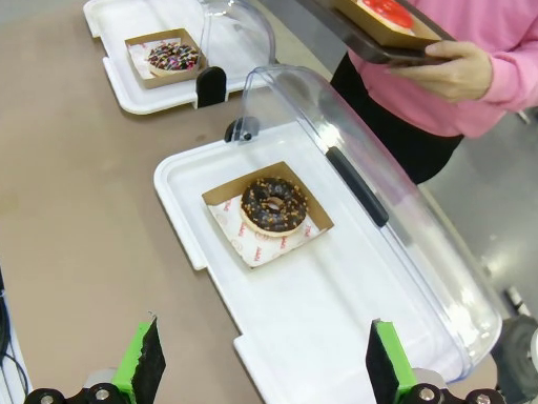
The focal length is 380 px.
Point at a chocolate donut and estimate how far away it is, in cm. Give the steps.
Position in the image: (273, 205)
Edge pixels: (241, 207), (306, 207)
Apparent size = 306 − 241 = 65 px
Actual size ≈ 9.1 cm
Distance from the camera = focal length × actual size / apparent size = 380 × 9.1 / 65 = 53.2 cm
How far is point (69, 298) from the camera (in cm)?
44.4
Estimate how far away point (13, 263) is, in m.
0.450
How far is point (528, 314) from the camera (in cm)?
164.4
